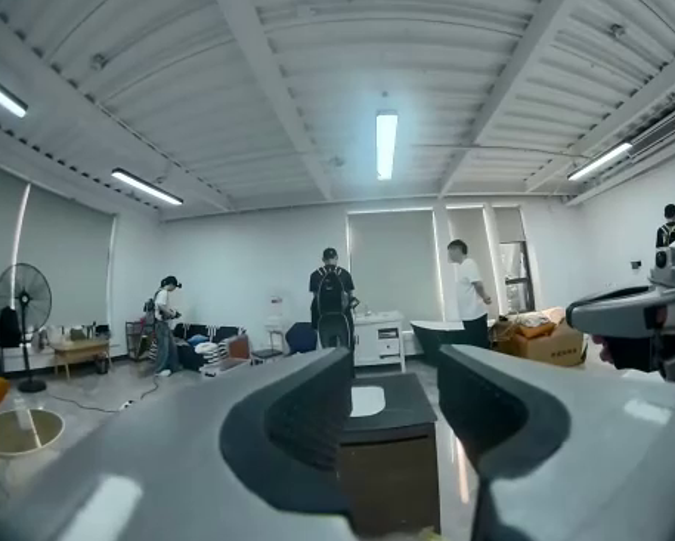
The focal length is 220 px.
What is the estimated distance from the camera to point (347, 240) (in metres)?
3.634

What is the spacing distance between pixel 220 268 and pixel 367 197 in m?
2.788

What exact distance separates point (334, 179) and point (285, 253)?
1.441m

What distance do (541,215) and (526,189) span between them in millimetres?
678

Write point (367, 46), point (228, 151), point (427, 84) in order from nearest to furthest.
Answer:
1. point (367, 46)
2. point (427, 84)
3. point (228, 151)

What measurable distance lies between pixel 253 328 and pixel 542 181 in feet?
17.447

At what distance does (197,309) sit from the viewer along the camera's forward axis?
3887mm

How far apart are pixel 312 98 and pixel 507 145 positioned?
237.5 cm

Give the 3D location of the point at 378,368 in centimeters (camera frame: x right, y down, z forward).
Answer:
(54.3, 141.7, 307.9)

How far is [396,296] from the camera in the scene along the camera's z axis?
3497 millimetres

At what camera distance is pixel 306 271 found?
3.658 m

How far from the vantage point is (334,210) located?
3693 mm

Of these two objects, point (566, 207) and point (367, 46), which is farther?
point (566, 207)

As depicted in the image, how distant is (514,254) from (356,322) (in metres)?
3.098

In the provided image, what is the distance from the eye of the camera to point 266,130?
2037 millimetres

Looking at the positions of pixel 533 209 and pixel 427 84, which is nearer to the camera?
pixel 427 84

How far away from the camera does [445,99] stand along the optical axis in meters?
1.456

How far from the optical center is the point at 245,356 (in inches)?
137.60

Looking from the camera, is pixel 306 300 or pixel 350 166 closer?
pixel 350 166

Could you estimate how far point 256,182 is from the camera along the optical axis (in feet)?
10.628

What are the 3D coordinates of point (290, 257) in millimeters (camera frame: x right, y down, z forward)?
(-776, -197, 3719)

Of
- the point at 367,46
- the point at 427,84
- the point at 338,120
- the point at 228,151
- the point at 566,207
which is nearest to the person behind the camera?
the point at 367,46

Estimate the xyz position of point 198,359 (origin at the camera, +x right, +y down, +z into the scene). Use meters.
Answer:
(-2.035, 1.311, 3.083)
